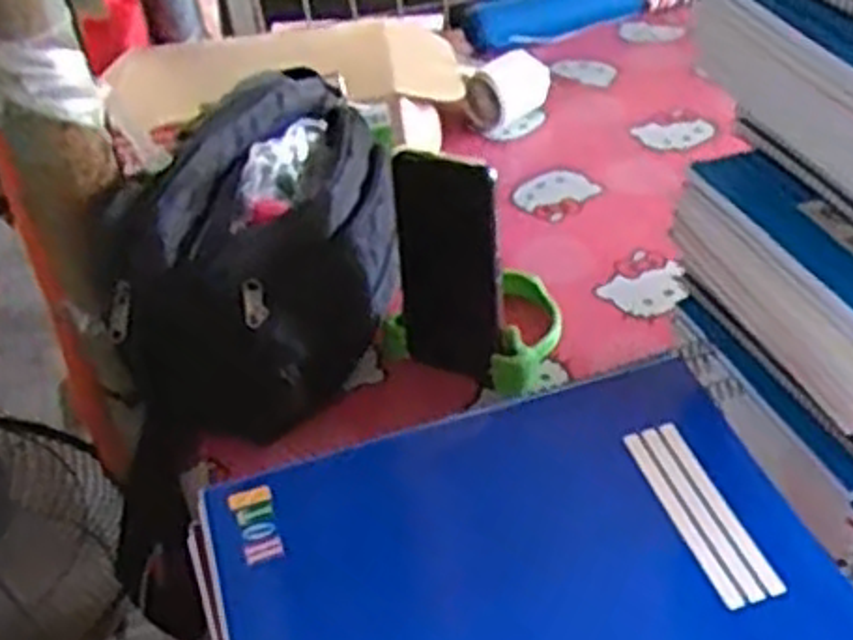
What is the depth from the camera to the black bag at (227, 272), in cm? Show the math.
Edge pixels: (263, 72), (263, 443)
Actual size across the line of sight: about 26.0 cm
Size in the image = 443 - 72 = 371 px
Focal length: about 1070 px
Depth = focal length * actual size / size in the image = 1070 * 26.0 / 371 = 75.0 cm
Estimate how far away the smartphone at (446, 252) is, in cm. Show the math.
Edge pixels: (443, 154), (453, 373)
Actual size across the line of sight: about 14.7 cm
Size in the image = sqrt((453 - 443)^2 + (373 - 154)^2) = 219 px
Depth = focal length * actual size / size in the image = 1070 * 14.7 / 219 = 71.8 cm
